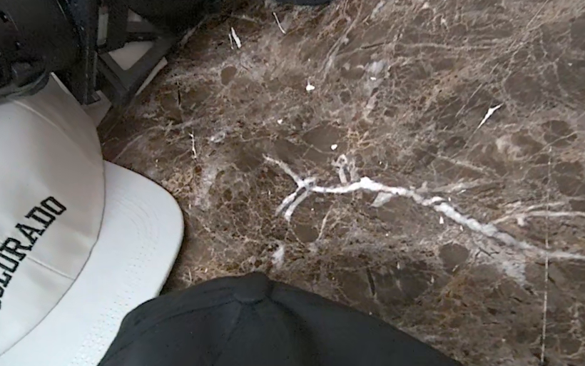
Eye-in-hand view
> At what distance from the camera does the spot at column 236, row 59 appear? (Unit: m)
Somewhere near 0.424m.
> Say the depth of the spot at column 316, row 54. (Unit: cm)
Depth: 37.6cm.
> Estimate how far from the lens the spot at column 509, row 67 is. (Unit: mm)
It's 281mm away.
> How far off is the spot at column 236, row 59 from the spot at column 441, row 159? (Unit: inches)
My estimate is 8.3in.
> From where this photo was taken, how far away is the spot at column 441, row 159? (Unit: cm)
About 27.7cm from the camera.
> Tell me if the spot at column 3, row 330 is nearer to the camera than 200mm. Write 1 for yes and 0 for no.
0
